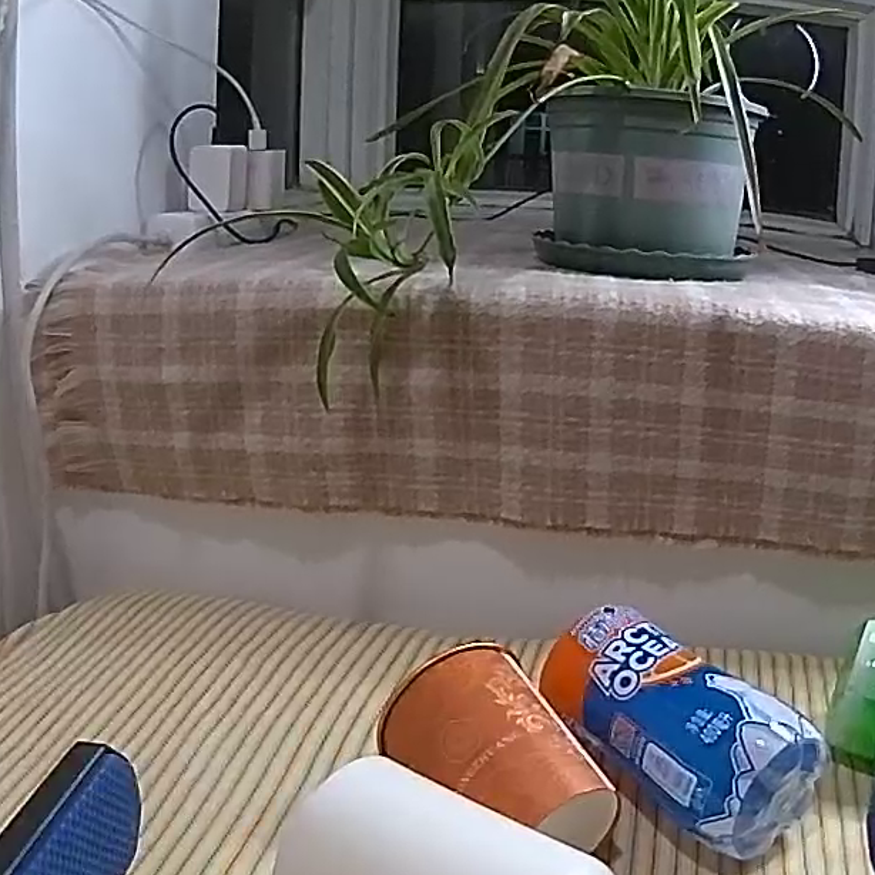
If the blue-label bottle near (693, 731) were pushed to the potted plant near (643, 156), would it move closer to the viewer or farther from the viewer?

farther

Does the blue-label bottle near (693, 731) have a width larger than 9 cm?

no

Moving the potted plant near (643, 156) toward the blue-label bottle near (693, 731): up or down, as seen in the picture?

down

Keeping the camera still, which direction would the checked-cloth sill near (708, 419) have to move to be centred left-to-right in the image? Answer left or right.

left

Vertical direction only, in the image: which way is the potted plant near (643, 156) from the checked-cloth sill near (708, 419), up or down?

up

